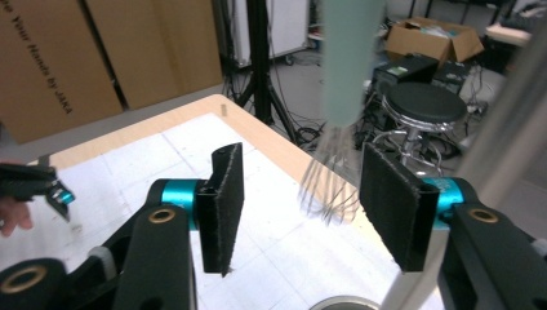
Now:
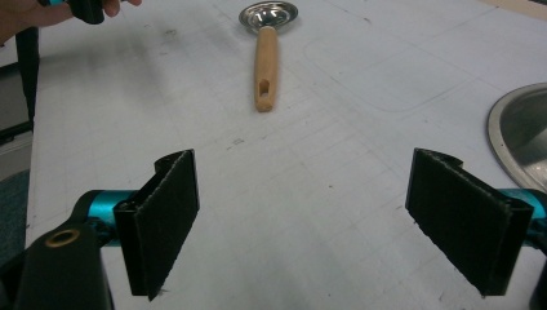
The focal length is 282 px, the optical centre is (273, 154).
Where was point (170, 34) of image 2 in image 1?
[76, 231]
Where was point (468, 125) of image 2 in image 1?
out of view
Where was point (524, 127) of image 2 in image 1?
out of view
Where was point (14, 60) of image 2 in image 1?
out of view
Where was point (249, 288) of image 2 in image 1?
out of view
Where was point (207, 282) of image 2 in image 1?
out of view
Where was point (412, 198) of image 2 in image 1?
on the gripper
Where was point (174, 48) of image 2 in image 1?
[77, 252]
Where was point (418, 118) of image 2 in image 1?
out of view
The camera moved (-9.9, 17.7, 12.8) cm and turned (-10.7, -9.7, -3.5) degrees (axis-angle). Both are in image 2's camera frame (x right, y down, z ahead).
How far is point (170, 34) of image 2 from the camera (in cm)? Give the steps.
Same point in image 1: (76, 231)
Lens distortion: small
Without the rotation = (76, 231) rotated by (10.7, 9.7, 3.5) degrees = (142, 163)
Shift in y = 163 - 34 = 129 px
Pixels from centre = 163 - 154 = 9 px
Depth = (focal length * move down - pixels from centre * move ahead) / shift = (282 * 17.7 - 9 * 12.8) / 129 = (4991.4 - 115.2) / 129 = 4876.2 / 129 = 37.8 cm
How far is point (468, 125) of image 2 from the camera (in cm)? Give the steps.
Same point in image 1: out of view, so can't triangulate
Depth ~ 21.2 cm
